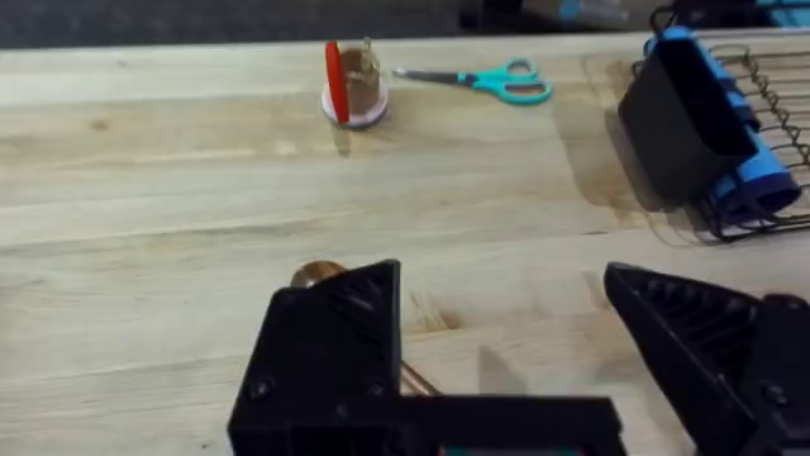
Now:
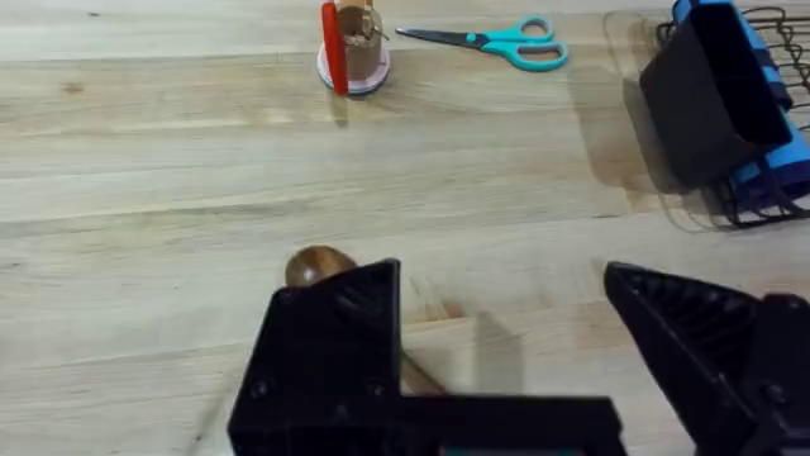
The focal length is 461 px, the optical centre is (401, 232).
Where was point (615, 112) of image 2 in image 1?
[598, 140]
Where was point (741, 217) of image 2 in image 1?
[724, 231]
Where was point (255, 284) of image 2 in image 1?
[261, 298]
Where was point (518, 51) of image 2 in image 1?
[505, 87]
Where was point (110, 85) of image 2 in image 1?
[134, 122]
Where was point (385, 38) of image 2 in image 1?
[383, 77]
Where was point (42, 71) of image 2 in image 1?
[74, 111]
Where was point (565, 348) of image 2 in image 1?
[561, 358]
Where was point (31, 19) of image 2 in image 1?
[67, 68]
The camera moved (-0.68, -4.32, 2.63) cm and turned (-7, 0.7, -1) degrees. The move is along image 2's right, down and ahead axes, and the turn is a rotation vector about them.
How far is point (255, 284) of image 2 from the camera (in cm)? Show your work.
In image 1: (261, 298)
Lens distortion: small
With the camera's turn undone = (261, 298) rotated by (7, -0.7, 1) degrees = (256, 239)
Shift in y = 239 - 284 = -45 px
Pixels from centre = 239 - 232 = 7 px
Depth = (focal length * move down - pixels from centre * move ahead) / shift = (461 * (-4.32) - 7 * 2.63) / (-45) = (-1991.52 - 18.41) / (-45) = -2009.93 / (-45) = 44.7 cm
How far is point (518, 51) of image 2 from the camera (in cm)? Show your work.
In image 1: (505, 87)
Lens distortion: small
With the camera's turn undone = (505, 87) rotated by (7, -0.7, 1) degrees = (507, 25)
Shift in y = 25 - 51 = -26 px
Pixels from centre = 25 - 232 = -207 px
Depth = (focal length * move down - pixels from centre * move ahead) / shift = (461 * (-4.32) - (-207) * 2.63) / (-26) = (-1991.52 - (-544.41)) / (-26) = -1447.11 / (-26) = 55.7 cm
